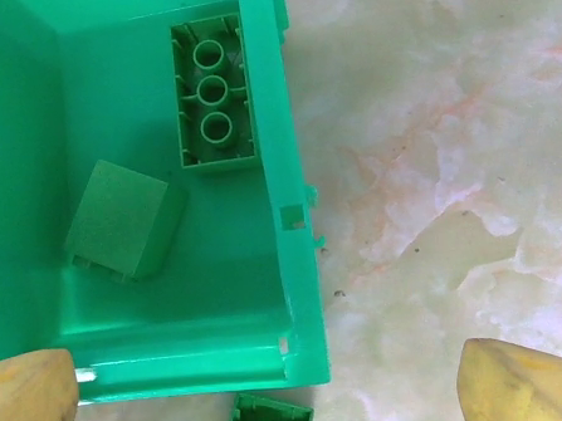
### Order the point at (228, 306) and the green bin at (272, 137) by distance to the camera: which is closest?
That would be the green bin at (272, 137).

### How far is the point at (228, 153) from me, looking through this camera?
Its depth is about 20.3 centimetres.

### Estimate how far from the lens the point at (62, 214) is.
Close to 21.7 centimetres.

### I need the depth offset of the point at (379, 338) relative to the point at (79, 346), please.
The gap is 2.8 centimetres.

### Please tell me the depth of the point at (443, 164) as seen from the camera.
Roughly 21.0 centimetres.

